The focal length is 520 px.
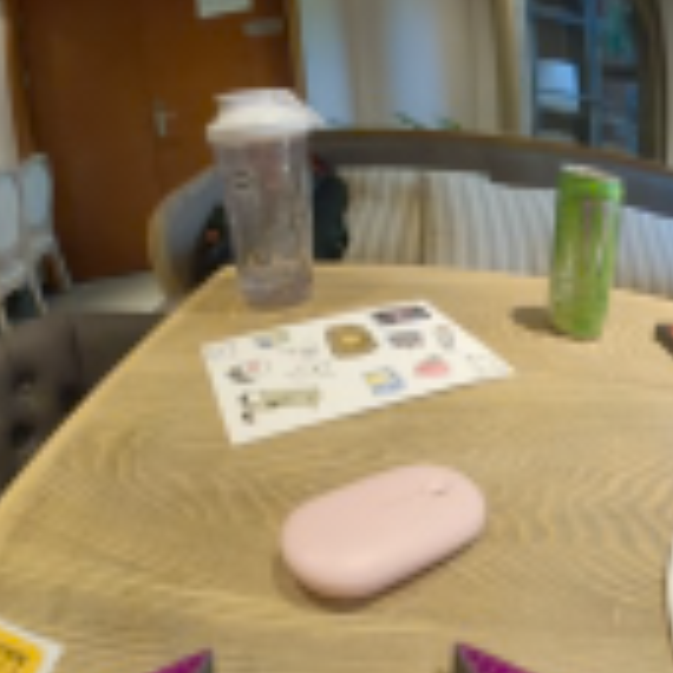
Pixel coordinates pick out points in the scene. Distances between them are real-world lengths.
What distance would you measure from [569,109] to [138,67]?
2419 millimetres

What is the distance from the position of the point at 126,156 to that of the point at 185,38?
855mm

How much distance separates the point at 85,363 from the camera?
2.269 ft

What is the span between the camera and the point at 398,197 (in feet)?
4.43

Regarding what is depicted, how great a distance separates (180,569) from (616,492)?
0.809 ft

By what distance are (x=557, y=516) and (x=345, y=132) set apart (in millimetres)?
1472

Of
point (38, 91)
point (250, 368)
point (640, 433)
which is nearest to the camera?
point (640, 433)

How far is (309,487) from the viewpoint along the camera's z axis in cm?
28.1

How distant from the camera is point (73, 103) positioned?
2.80 meters

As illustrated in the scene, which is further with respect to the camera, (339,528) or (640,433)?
(640,433)

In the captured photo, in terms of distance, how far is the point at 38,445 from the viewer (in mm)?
633

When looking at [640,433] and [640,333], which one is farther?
[640,333]

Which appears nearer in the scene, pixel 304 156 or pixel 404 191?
pixel 304 156

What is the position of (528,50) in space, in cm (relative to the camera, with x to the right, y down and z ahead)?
(91.5, -147.6, 209.9)

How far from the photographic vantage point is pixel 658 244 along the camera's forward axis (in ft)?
3.65

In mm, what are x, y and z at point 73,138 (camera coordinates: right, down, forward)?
(-1658, -1413, 2900)

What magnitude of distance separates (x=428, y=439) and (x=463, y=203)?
103.1 centimetres

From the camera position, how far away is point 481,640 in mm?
185

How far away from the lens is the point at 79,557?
236 mm

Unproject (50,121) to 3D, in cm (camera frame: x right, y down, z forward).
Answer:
(-183.8, -158.3, 284.4)

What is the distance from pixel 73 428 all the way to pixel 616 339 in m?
0.47

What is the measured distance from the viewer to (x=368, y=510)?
238mm

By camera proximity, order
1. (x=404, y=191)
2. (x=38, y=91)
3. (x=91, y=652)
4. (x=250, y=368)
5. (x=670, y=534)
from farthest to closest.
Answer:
(x=38, y=91), (x=404, y=191), (x=250, y=368), (x=670, y=534), (x=91, y=652)
